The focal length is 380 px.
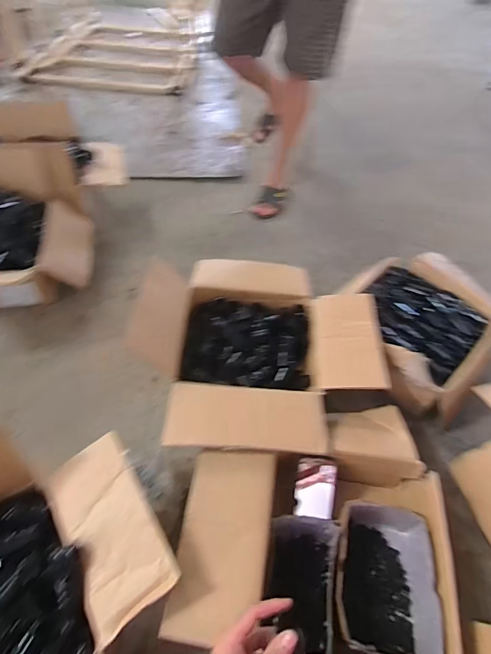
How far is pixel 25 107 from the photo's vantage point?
1264mm

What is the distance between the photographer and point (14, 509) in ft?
2.068

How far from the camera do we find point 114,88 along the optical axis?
2033 mm

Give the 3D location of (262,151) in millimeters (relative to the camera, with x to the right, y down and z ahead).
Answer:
(75, -764, 1630)

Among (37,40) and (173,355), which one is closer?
(173,355)

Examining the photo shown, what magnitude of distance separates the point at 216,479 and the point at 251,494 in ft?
0.213

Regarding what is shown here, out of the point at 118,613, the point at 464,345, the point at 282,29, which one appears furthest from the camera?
the point at 282,29

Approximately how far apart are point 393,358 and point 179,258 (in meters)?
0.761

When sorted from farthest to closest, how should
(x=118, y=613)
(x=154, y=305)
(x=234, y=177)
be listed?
(x=234, y=177), (x=154, y=305), (x=118, y=613)

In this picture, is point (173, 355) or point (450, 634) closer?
point (450, 634)

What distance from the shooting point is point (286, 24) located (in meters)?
1.062

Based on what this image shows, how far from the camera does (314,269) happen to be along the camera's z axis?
1.263 meters

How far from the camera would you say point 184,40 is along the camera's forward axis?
2.210 meters

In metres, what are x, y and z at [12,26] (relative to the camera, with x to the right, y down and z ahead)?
(-1.203, -1.555, 1.893)

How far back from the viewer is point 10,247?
0.967m

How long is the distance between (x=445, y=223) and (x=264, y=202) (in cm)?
82.1

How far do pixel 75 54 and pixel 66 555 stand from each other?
8.340ft

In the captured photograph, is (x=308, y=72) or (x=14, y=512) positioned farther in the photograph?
(x=308, y=72)

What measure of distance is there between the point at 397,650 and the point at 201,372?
612 millimetres

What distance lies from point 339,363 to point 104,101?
1.887 metres

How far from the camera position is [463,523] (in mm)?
806

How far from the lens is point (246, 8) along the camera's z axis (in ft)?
3.575

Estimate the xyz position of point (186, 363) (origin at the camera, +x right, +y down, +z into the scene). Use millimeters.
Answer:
(-141, 85, 914)
